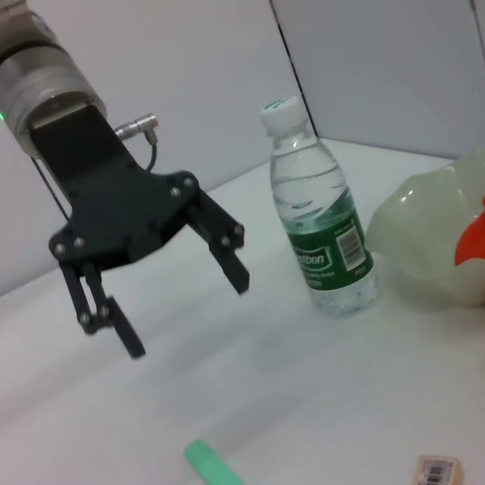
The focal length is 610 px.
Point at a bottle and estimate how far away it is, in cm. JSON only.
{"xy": [319, 212], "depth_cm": 45.9}
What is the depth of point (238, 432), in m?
0.418
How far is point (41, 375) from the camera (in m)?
0.594
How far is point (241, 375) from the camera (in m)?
0.477
